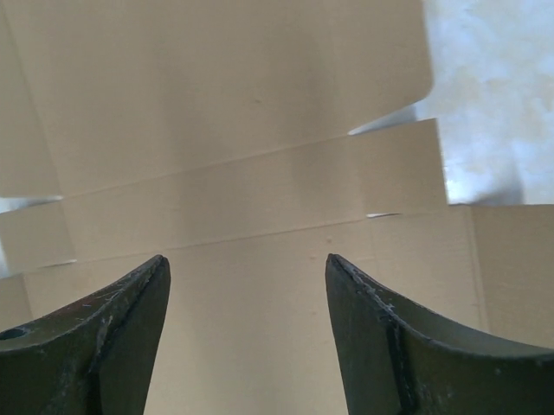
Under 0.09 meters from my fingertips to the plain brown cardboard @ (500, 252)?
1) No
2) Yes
1
